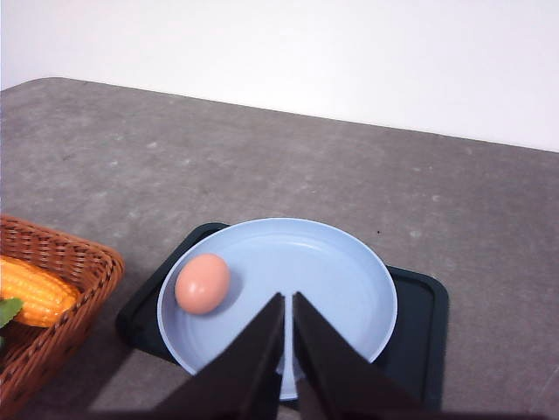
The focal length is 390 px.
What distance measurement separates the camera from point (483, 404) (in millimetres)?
292

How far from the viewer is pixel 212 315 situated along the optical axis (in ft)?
1.13

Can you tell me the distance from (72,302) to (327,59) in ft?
1.74

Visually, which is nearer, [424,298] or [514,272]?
[424,298]

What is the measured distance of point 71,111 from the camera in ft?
2.40

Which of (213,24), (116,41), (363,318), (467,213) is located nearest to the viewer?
(363,318)

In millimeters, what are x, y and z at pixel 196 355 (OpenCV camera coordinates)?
(-70, 115, 310)

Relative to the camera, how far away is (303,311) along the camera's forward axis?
0.11m

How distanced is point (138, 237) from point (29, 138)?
1.147 ft

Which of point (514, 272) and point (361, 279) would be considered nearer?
point (361, 279)

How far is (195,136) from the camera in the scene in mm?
650

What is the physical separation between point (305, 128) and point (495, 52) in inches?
11.93

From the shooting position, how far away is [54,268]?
351 mm

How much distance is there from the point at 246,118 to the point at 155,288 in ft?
1.37

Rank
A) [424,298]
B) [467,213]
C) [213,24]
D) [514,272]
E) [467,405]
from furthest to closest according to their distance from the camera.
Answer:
[213,24] → [467,213] → [514,272] → [424,298] → [467,405]

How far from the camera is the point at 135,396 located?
294 mm

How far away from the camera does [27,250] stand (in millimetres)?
357

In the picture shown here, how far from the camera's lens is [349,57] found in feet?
2.12

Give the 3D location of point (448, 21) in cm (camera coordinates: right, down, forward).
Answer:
(23.1, -26.8, 56.9)

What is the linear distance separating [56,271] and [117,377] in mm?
114

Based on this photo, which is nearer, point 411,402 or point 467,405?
point 411,402

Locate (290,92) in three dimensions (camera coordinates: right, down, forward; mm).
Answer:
(6, -211, 716)

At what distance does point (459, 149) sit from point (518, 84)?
11.9 centimetres
